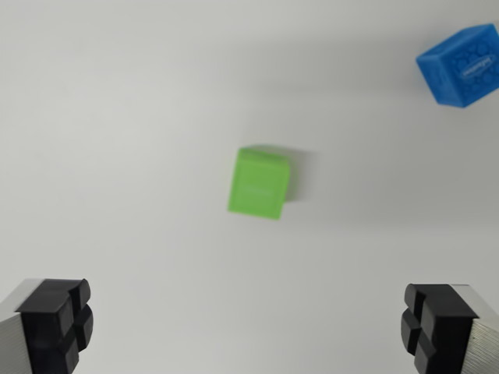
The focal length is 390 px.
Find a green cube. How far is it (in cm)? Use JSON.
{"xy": [260, 183], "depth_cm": 38.1}
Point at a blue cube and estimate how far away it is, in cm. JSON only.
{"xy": [461, 64], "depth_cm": 34.8}
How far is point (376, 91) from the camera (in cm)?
40.6
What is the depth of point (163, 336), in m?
0.492
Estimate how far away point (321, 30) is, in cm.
39.1
